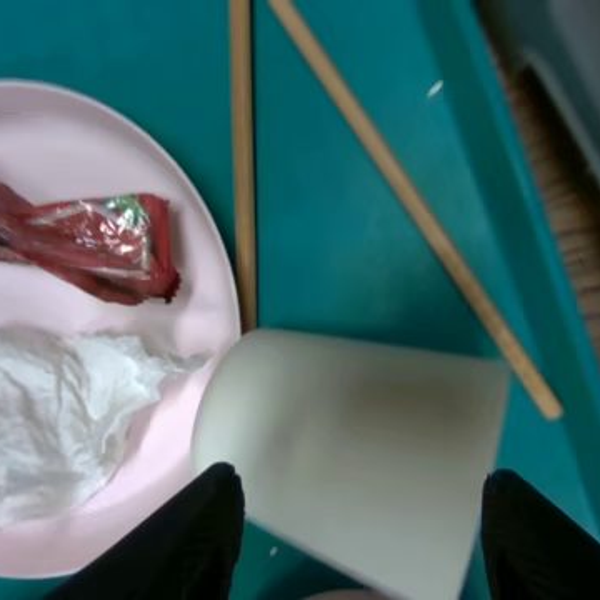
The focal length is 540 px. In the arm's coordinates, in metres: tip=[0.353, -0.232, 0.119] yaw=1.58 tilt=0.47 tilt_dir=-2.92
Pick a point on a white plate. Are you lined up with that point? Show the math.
White plate: pixel (50, 142)
Where the gripper would land: (381, 427)
Gap right in the image: about -0.137 m
Gap up in the image: about 0.096 m
Image right, in the arm's axes = (cos(yaw), sin(yaw)) = (cos(1.58), sin(1.58)) = (-0.009, 1.000)
Image up, in the arm's axes = (-sin(yaw), cos(yaw)) = (-1.000, -0.009)
Move = gap right * image right + gap up * image up = -0.137 * (-0.009, 1.000) + 0.096 * (-1.000, -0.009) = (-0.095, -0.138) m
New position = tip + move = (0.353, -0.232) + (-0.095, -0.138) = (0.258, -0.370) m
Length of the move = sqrt((-0.095)^2 + (-0.138)^2) = 0.168 m
Lined up (within 0.02 m)? 0.168 >= 0.02, so no
